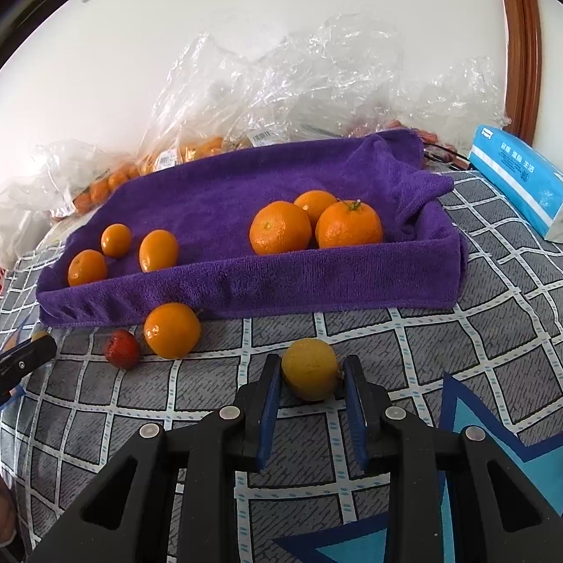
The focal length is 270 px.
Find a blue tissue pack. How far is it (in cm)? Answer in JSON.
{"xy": [529, 182], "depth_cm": 17.7}
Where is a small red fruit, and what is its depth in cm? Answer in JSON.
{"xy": [122, 349], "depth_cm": 12.5}
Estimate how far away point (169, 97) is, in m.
0.278
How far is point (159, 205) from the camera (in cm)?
26.2
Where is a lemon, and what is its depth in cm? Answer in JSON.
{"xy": [310, 375], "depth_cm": 10.5}
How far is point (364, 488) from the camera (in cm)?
8.8
